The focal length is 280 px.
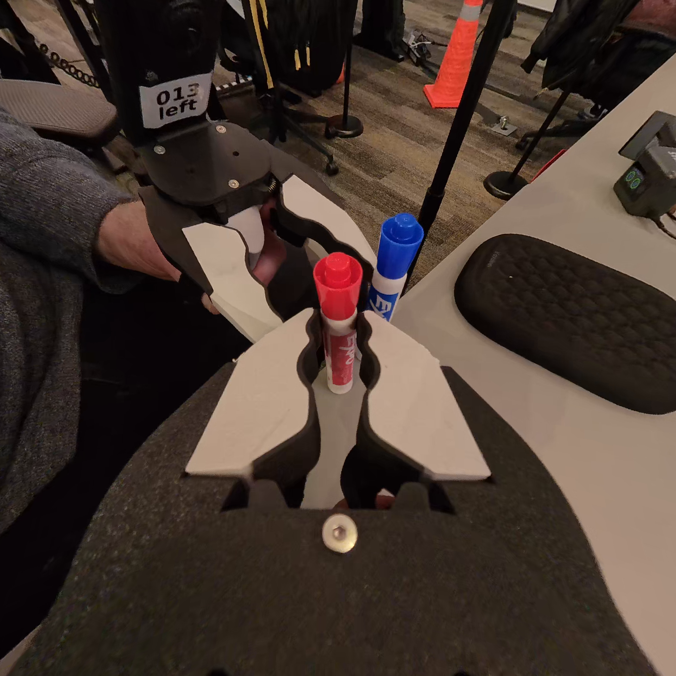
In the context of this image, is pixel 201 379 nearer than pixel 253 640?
No

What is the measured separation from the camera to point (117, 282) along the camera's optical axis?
25.8cm

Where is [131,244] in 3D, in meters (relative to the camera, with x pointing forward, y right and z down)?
(0.207, -0.150, -0.068)

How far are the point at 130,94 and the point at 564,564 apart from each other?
0.220 metres

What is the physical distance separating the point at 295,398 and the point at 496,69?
361.7cm

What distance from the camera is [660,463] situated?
19.1 centimetres

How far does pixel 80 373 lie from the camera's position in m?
0.229

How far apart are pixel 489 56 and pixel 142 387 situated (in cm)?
56.3

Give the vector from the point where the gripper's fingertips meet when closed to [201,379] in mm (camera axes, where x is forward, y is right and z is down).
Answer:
(117, -126, 49)

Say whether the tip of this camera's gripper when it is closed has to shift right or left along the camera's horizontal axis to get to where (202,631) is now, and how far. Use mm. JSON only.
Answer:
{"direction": "left", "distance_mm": 19}

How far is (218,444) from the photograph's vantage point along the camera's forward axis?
6.7 cm

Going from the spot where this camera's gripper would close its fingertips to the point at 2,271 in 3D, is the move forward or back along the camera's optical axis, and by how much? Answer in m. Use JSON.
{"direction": "forward", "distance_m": 0.068}

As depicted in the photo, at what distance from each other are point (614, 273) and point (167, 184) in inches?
13.83

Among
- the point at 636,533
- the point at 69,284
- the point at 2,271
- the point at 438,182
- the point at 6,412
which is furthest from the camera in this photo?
the point at 438,182

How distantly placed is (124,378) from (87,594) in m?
0.244

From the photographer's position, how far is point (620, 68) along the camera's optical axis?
51.41 inches

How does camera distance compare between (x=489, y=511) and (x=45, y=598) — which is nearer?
(x=489, y=511)

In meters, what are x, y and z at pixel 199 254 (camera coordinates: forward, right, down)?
(0.149, -0.073, -0.044)

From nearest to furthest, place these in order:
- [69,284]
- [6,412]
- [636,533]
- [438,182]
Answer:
[636,533]
[6,412]
[69,284]
[438,182]

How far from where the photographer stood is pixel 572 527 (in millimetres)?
54

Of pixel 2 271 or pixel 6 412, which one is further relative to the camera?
pixel 2 271

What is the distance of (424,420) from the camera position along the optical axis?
2.93 inches

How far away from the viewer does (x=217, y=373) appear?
8.8cm

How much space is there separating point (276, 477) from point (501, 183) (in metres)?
1.949

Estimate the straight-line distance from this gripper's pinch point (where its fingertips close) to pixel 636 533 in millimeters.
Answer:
220

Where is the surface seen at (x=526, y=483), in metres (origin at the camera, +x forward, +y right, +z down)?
(0.061, 0.041, 0.031)

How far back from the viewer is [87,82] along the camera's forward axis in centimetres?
137.9
